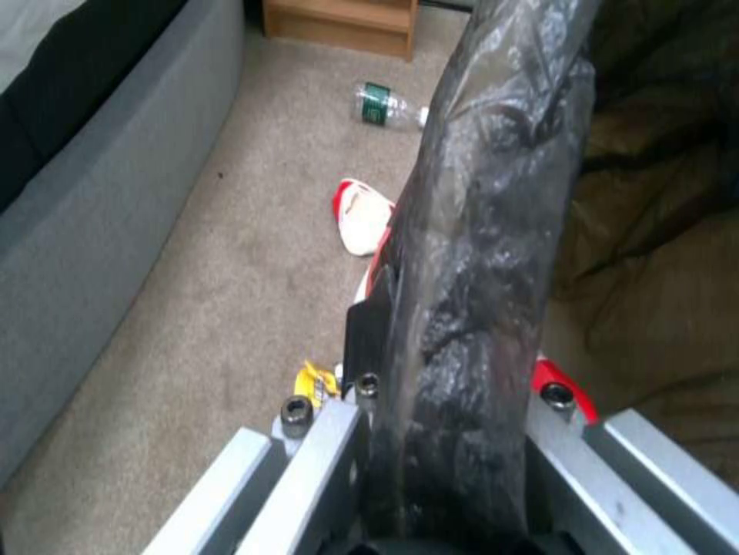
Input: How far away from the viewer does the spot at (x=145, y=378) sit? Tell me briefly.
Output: 536 millimetres, roughly.
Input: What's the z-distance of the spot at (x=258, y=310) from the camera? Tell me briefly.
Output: 610 millimetres or so.
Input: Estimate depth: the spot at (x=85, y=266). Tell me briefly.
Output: Maybe 461 millimetres.
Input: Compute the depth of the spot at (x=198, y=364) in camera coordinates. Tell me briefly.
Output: It's roughly 556 millimetres from the lens.
